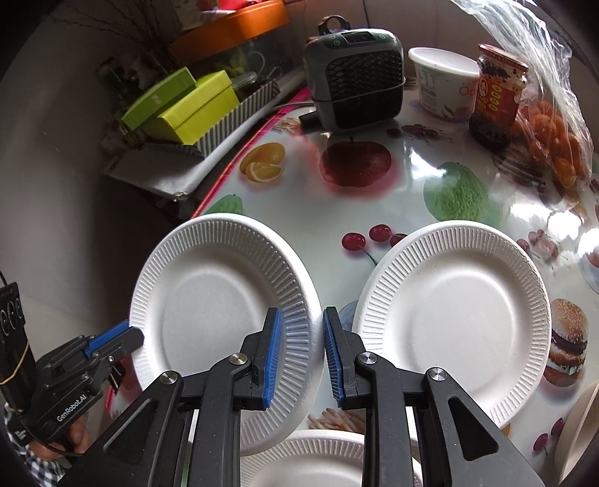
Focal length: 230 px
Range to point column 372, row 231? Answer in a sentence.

The estimated depth of point column 372, row 231 from the camera is 7.7 inches.

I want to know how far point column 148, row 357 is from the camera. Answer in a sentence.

Looking through the camera, point column 148, row 357 is about 5.8 inches away.

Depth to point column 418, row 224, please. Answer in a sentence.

The camera is separated from point column 418, row 224 by 7.3 inches.

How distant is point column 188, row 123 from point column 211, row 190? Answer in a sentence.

In the real scene, point column 211, row 190 and point column 188, row 123 are separated by 6.3 inches, point to point.

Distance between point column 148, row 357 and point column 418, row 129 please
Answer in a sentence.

Measured in 3D, the distance from point column 148, row 357 to point column 418, row 129 is 15.1 inches.

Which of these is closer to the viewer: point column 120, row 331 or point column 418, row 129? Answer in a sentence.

Of point column 120, row 331 and point column 418, row 129, the one in front from the camera's view is point column 120, row 331.

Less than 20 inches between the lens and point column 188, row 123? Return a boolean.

true

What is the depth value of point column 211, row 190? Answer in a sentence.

Point column 211, row 190 appears at a camera distance of 11.6 inches.

